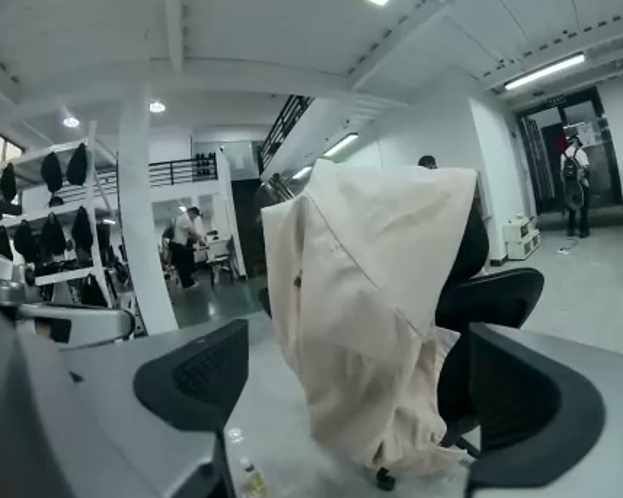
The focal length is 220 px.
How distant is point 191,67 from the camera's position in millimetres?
1753

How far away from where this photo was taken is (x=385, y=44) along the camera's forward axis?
1.65 m

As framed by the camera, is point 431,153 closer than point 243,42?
No

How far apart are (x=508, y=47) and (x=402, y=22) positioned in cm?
166.7

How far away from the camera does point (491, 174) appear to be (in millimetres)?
2157

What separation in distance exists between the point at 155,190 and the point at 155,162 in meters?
0.91

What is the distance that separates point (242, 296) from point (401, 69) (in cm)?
381.1

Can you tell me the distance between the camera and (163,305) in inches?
76.93

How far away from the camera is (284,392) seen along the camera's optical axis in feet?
4.42

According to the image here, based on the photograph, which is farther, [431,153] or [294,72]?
[431,153]

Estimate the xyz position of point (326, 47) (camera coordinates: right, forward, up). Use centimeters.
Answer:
(6.8, 179.4, 215.4)

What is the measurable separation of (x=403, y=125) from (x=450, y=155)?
105.1 cm

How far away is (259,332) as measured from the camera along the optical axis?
2258 mm

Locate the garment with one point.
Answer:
(373,286)

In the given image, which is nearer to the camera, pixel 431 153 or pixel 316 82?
pixel 316 82

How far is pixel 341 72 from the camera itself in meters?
2.25

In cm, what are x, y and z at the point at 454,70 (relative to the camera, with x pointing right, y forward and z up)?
(188.1, 198.2, 242.6)

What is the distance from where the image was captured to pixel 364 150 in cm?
412.4
